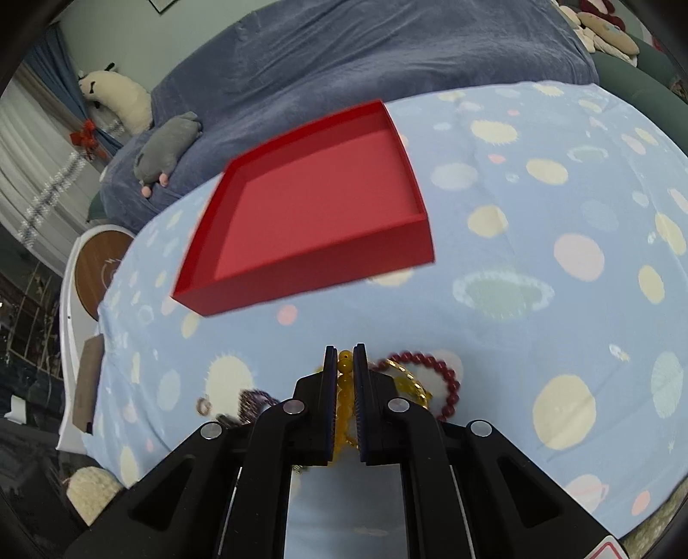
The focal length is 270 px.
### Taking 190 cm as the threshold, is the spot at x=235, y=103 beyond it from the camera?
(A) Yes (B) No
B

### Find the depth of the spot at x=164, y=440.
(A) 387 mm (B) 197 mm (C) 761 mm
B

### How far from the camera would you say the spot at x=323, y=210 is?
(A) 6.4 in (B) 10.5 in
B

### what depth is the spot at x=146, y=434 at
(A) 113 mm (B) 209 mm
B

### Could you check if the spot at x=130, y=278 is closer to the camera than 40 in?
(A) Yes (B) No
A

